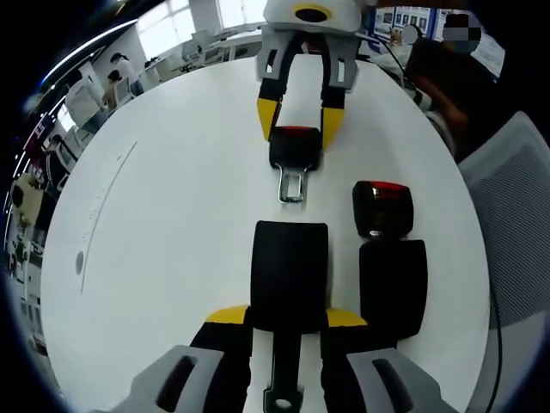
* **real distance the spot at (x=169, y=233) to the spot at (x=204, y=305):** 82 mm
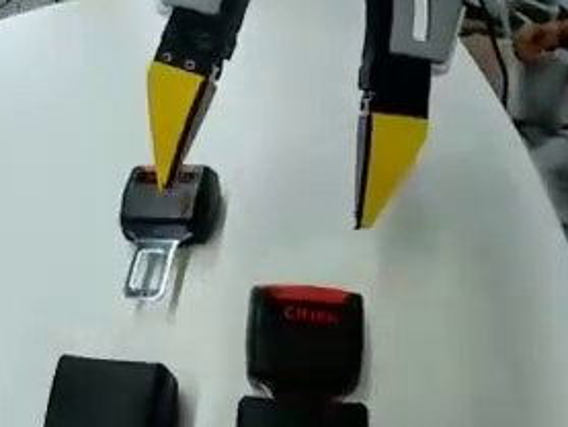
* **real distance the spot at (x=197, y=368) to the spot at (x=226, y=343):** 19 mm
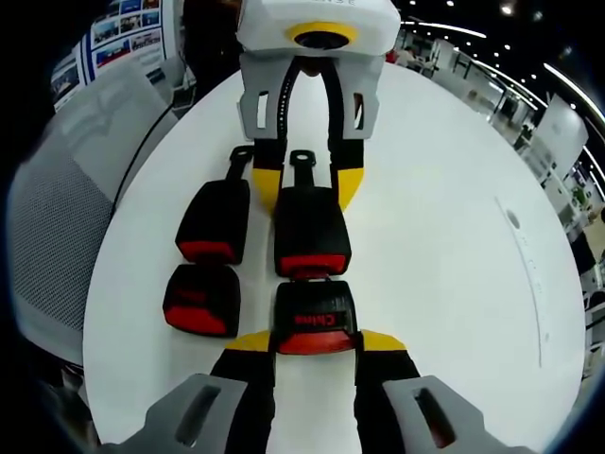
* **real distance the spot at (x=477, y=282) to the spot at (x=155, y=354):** 317 mm
